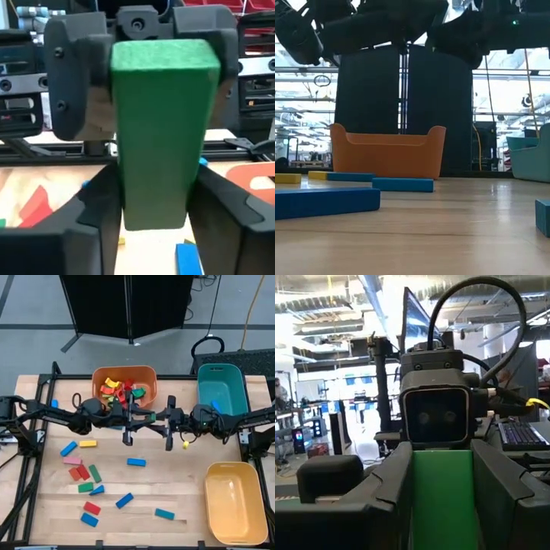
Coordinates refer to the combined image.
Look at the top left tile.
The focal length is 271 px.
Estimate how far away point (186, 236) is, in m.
0.407
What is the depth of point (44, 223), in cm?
6.0
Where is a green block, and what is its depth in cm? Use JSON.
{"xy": [160, 133], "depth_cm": 7.5}
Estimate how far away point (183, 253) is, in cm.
36.1
